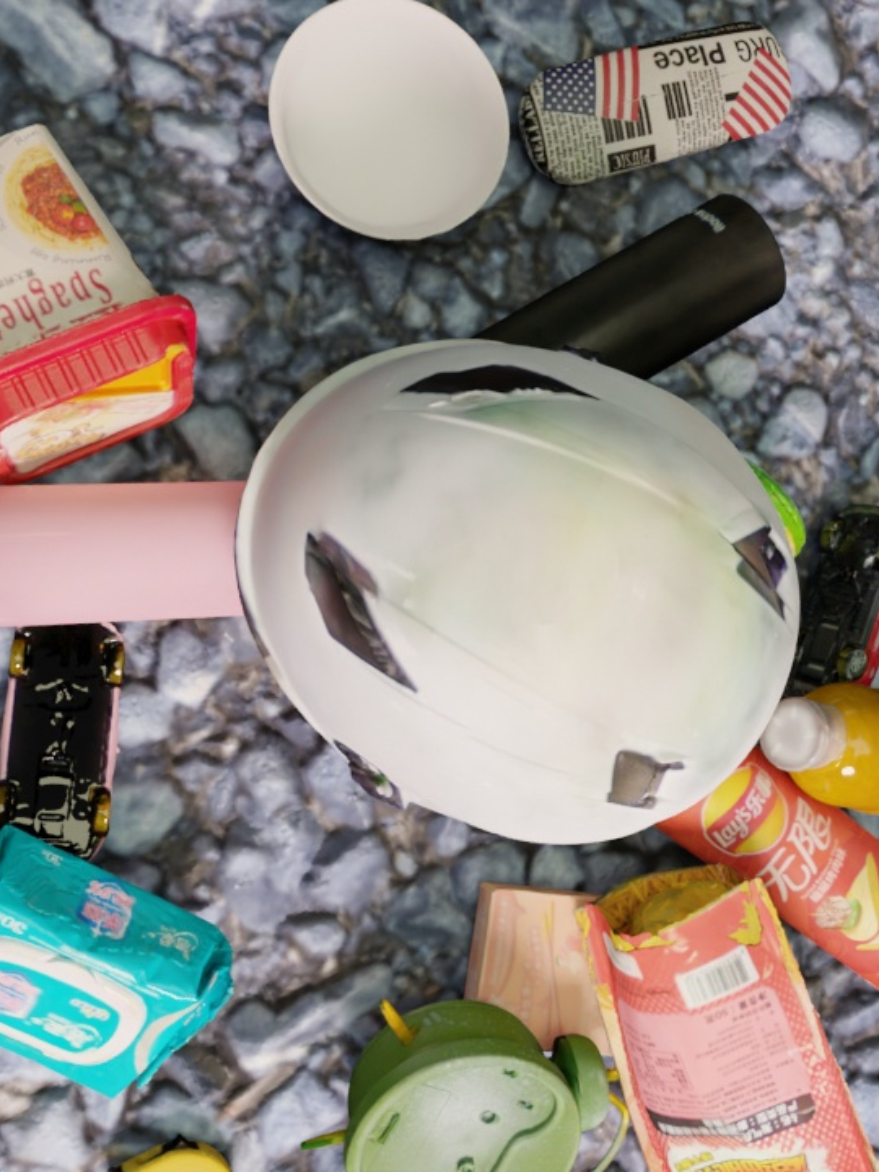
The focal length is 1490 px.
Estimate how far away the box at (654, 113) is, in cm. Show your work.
Opposite edges: (522, 139), (787, 65)
Real size ≈ 15.0 cm
Apparent size = √((787 - 522)² + (139 - 65)²) = 275 px
Depth = focal length × real size / apparent size = 1490 × 15.0 / 275 = 81.3 cm
